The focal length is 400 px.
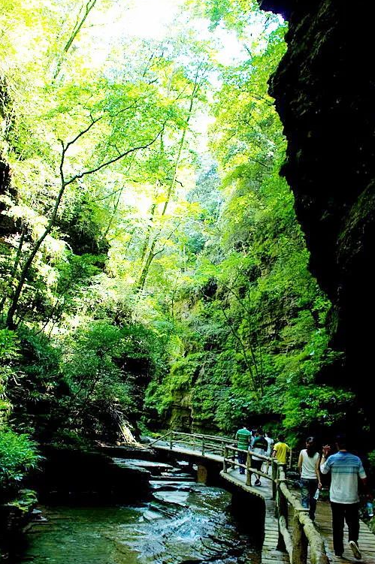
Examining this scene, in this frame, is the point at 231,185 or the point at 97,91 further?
the point at 231,185

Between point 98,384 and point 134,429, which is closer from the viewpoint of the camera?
point 98,384

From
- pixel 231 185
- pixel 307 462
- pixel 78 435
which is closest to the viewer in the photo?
pixel 307 462

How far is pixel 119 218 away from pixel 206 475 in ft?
50.1

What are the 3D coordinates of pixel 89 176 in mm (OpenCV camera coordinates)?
(-4908, -5258, 20244)

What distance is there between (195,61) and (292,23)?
2034 centimetres

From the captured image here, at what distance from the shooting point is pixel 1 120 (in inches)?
568

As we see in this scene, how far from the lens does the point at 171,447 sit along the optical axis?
18726 millimetres

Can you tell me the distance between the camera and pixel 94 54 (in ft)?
69.1

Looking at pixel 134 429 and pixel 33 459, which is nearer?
pixel 33 459

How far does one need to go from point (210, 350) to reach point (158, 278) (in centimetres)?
713

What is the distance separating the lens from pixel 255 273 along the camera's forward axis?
21.8 m

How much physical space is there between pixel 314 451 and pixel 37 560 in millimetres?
5708

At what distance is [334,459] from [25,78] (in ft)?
53.6

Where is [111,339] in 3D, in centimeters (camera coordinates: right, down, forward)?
(-288, 221, 1520)

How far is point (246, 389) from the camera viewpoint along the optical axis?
19.1m

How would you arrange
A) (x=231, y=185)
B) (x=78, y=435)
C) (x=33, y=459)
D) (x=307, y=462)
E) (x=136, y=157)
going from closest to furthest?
(x=307, y=462), (x=33, y=459), (x=78, y=435), (x=136, y=157), (x=231, y=185)

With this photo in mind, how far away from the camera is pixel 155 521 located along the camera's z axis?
1116 cm

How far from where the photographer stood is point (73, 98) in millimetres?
14505

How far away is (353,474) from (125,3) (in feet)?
79.0

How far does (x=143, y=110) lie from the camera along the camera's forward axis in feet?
50.1

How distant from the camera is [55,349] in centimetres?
1479

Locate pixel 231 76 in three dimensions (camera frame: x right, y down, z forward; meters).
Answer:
(1.86, -8.70, 17.45)
